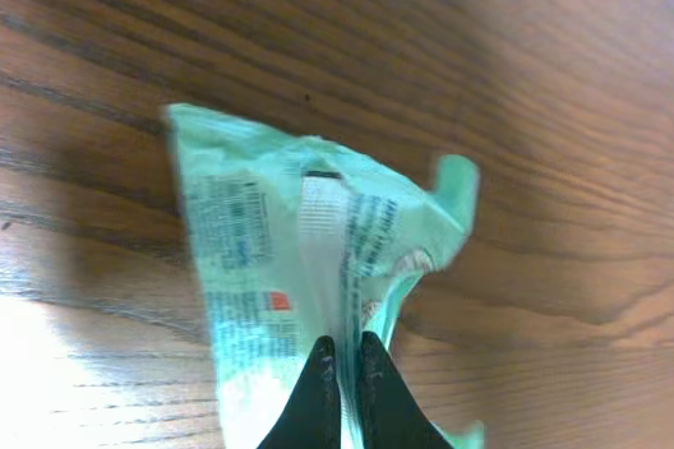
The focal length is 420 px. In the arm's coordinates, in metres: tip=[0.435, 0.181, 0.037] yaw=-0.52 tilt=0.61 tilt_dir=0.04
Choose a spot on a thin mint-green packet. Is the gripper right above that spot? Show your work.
Thin mint-green packet: at (322, 235)
Where the gripper would land: (278, 322)
Gap right in the image: about 0.015 m
Gap up in the image: about 0.026 m
Image right, in the arm's axes = (cos(yaw), sin(yaw)) = (cos(-0.52), sin(-0.52)) = (0.868, -0.497)
Image up, in the arm's axes = (-sin(yaw), cos(yaw)) = (0.497, 0.868)
Move = gap right * image right + gap up * image up = 0.015 * (0.868, -0.497) + 0.026 * (0.497, 0.868) = (0.026, 0.015) m
Target = tip + move = (0.435, 0.181) + (0.026, 0.015) = (0.461, 0.196) m
Distance to move = sqrt(0.026^2 + 0.015^2) = 0.030 m
Lined up (within 0.02 m)? 0.030 >= 0.02, so no
